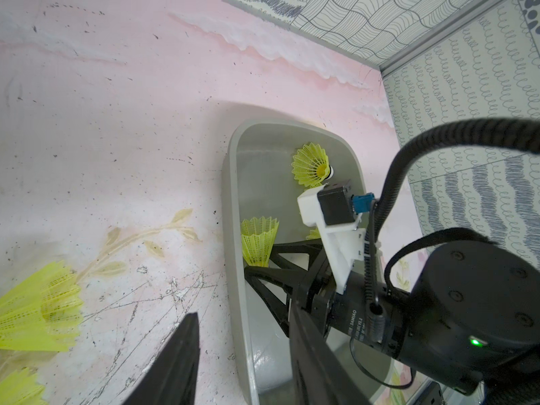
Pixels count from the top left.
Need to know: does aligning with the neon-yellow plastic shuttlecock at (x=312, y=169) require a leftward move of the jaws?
no
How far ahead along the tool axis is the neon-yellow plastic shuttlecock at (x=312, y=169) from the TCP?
29.2 cm
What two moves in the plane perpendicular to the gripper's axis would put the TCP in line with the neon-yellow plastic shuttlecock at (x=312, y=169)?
right 11.0 cm, then down 4.3 cm
